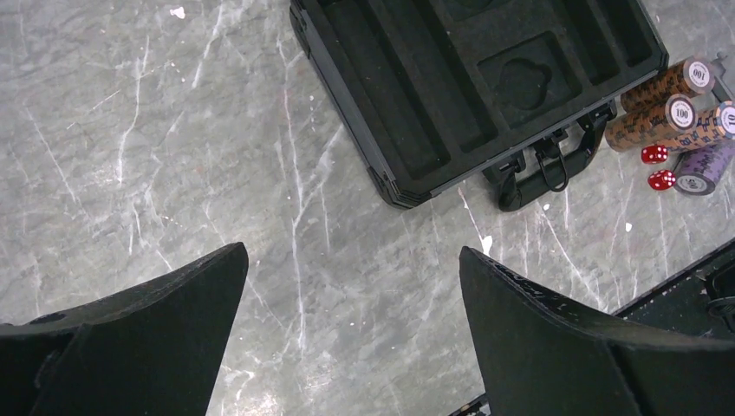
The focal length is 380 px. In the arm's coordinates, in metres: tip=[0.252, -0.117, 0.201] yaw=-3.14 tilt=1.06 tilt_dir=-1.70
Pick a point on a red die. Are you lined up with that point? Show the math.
Red die: pixel (654, 155)
Where the gripper would land if it went straight down: (310, 261)
Offset right in the image ≈ 0.373 m
Offset up in the image ≈ 0.123 m
Image right, in the arm's axes = (cos(yaw), sin(yaw)) = (cos(-3.14), sin(-3.14)) = (-1.000, -0.002)
Image up, in the arm's axes = (-sin(yaw), cos(yaw)) = (0.002, -1.000)
Move = offset right × image right + offset up × image up = 0.373 × (-1.000, -0.002) + 0.123 × (0.002, -1.000) = (-0.373, -0.124) m
Target = tip + move = (0.252, -0.117) + (-0.373, -0.124) = (-0.121, -0.241) m
Distance to move = √((-0.373)² + (-0.124)²) = 0.393 m
Lined up (within 0.02 m)? 0.393 ≥ 0.02, so no
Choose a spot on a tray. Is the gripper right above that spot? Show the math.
Tray: pixel (458, 77)
Where the gripper would land if it went straight down: (310, 261)
Offset right in the image ≈ 0.119 m
Offset up in the image ≈ 0.163 m
Image right, in the arm's axes = (cos(yaw), sin(yaw)) = (cos(-3.14), sin(-3.14)) = (-1.000, -0.002)
Image up, in the arm's axes = (-sin(yaw), cos(yaw)) = (0.002, -1.000)
Move = offset right × image right + offset up × image up = 0.119 × (-1.000, -0.002) + 0.163 × (0.002, -1.000) = (-0.119, -0.163) m
Target = tip + move = (0.252, -0.117) + (-0.119, -0.163) = (0.133, -0.280) m
Distance to move = √((-0.119)² + (-0.163)²) = 0.202 m
Lined up (within 0.02 m)? 0.202 ≥ 0.02, so no
